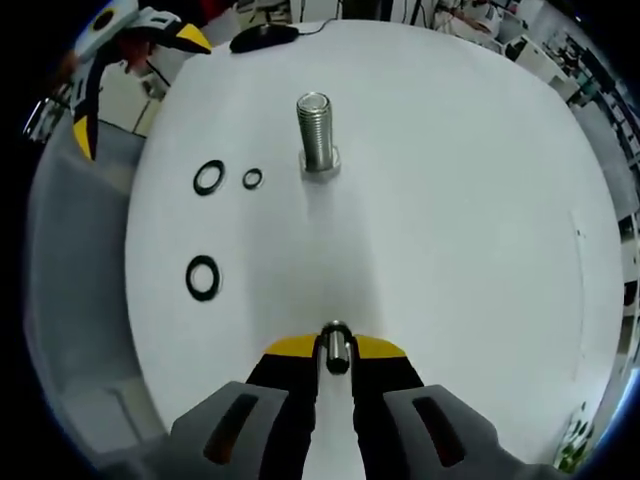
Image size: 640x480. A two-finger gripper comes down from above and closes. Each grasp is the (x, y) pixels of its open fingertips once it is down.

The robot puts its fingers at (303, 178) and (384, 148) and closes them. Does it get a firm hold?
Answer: No

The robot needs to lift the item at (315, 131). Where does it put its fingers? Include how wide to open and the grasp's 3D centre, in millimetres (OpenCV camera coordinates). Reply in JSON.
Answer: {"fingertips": [[289, 150], [340, 124]], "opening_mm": 38, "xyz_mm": [-7, -68, 121]}

